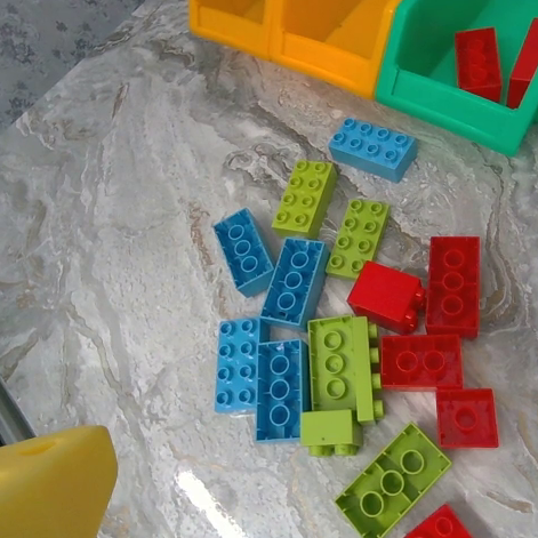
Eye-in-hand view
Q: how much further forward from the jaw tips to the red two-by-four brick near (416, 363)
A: 15.1 cm more.
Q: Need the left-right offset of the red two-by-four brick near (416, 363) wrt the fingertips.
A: 5.3 cm to the right.
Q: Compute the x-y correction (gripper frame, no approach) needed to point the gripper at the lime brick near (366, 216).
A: It's 2.9 cm to the right and 3.3 cm down.
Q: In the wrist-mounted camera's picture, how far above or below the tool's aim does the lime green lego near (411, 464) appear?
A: It's 13.5 cm down.
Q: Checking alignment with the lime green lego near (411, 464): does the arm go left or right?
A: Going by the photo, right.
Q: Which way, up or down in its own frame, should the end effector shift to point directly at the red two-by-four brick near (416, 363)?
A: Move the gripper down.
